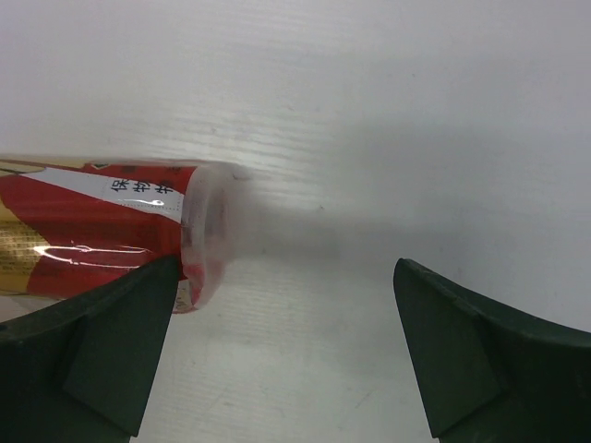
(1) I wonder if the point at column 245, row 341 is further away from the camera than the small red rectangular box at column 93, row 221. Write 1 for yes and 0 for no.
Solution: 1
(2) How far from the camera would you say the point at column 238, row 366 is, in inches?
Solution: 8.3 in
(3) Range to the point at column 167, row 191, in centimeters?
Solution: 14.3 cm
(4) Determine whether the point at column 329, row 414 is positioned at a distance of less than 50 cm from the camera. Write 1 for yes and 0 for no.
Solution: 1
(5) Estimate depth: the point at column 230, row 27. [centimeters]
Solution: 18.9 cm
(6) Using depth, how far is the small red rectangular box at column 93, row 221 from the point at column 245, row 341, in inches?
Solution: 4.3 in
